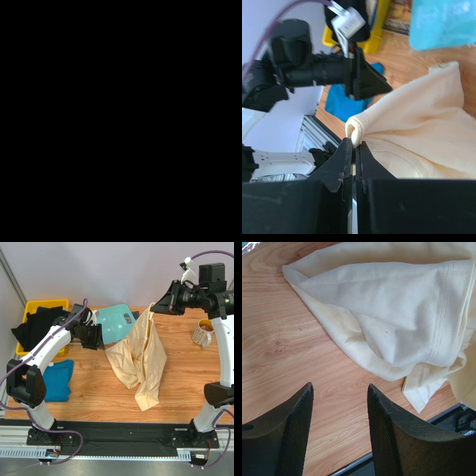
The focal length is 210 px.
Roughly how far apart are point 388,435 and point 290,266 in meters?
0.222

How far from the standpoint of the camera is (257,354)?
0.844 feet

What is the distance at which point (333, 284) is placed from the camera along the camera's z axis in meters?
0.220

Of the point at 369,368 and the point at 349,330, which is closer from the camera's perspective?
the point at 349,330

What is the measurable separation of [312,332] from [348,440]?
22.1 cm

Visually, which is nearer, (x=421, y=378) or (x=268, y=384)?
(x=268, y=384)

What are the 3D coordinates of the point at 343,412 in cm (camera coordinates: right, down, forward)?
(-2.7, 9.2, 36.0)

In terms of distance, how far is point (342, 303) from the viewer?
225 millimetres

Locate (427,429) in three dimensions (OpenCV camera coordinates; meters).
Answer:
(0.024, 0.025, 0.076)

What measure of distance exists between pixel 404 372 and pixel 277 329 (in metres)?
0.212

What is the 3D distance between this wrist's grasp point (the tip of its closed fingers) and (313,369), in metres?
0.163

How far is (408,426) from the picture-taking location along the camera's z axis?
79 millimetres

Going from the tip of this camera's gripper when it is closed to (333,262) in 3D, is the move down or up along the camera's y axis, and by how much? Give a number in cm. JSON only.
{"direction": "up", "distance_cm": 13.2}

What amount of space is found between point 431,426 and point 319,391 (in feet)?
0.842

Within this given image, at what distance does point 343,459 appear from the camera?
40.2 centimetres

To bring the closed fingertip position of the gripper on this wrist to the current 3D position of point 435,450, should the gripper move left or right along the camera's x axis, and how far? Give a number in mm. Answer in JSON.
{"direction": "right", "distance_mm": 30}

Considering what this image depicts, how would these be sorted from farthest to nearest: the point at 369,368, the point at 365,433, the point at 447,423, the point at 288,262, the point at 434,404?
the point at 447,423
the point at 434,404
the point at 365,433
the point at 369,368
the point at 288,262

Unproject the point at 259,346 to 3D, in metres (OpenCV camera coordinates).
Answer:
(-0.126, -0.015, 0.255)

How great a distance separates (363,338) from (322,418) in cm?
14.8

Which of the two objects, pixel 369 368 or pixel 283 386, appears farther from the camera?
pixel 369 368

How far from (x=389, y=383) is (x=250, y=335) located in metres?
0.244

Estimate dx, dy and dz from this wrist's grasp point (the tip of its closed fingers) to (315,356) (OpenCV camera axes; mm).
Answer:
(-48, -24, 149)

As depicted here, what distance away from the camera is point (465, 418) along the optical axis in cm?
53.7

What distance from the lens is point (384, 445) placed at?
84mm

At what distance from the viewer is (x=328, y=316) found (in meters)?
0.273

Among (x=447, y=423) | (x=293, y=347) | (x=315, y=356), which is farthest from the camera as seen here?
(x=447, y=423)

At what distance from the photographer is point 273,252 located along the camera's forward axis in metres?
0.228
